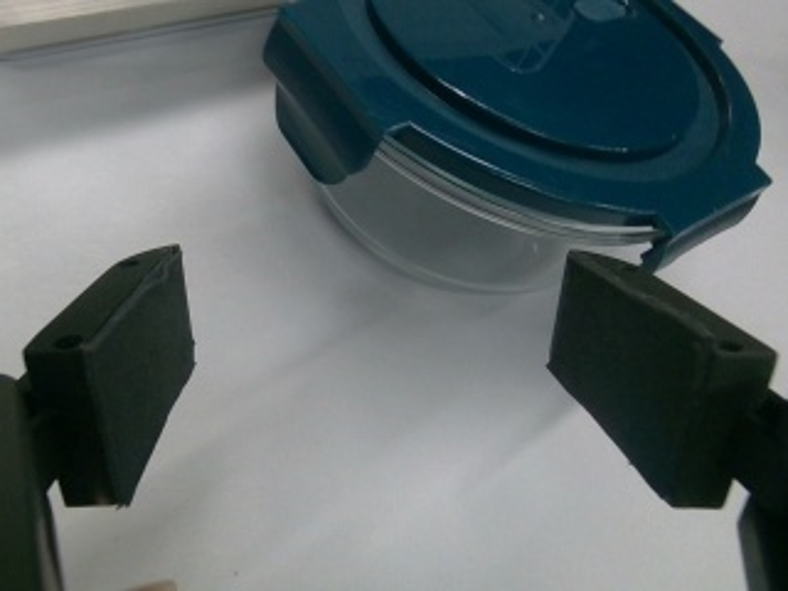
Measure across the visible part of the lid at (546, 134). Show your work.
Real size ≈ 13.9 cm
Edge pixels: (286, 134), (757, 134)
Apparent size = 757 - 286 = 471 px
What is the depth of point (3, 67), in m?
0.20
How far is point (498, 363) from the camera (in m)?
0.18
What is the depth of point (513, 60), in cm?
14.6
